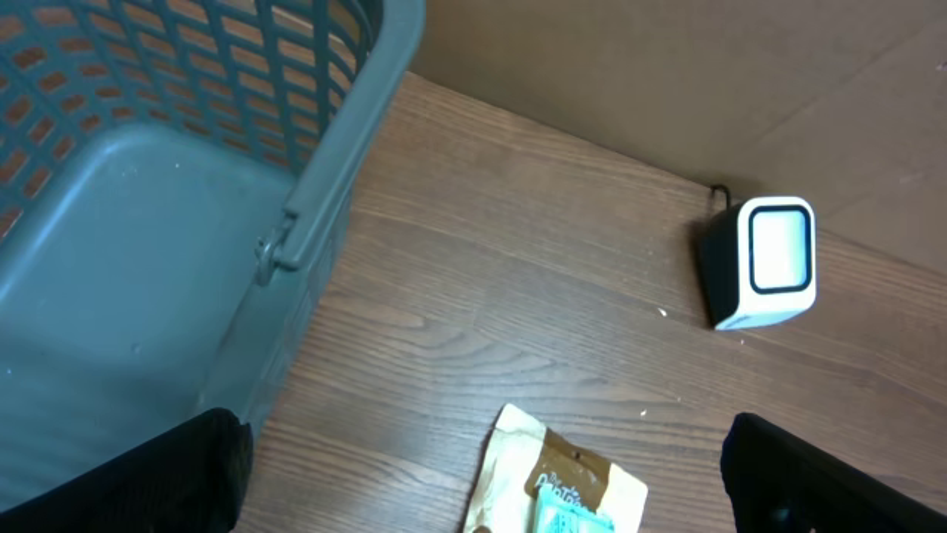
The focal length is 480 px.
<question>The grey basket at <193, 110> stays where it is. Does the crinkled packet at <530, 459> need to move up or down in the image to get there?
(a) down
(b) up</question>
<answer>b</answer>
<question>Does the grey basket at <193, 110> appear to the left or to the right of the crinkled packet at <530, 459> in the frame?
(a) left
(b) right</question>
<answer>a</answer>
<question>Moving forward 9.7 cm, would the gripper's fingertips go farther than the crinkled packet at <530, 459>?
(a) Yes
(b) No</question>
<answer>b</answer>
